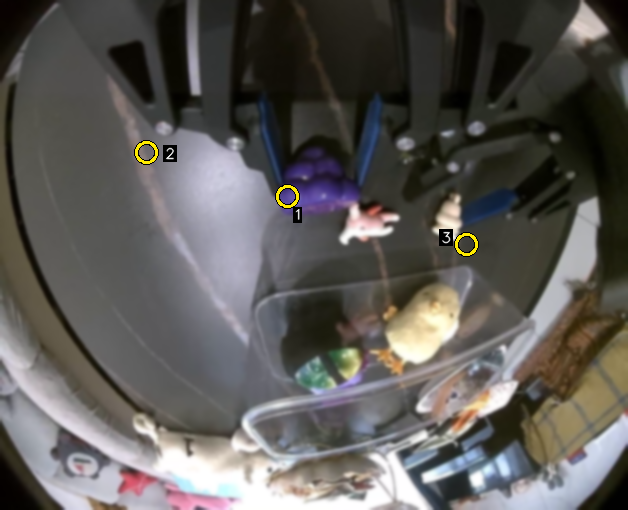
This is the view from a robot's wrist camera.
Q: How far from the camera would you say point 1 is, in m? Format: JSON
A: {"value_m": 0.102}
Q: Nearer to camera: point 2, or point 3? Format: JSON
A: {"value": "point 2"}
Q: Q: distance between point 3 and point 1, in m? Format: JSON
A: {"value_m": 0.183}
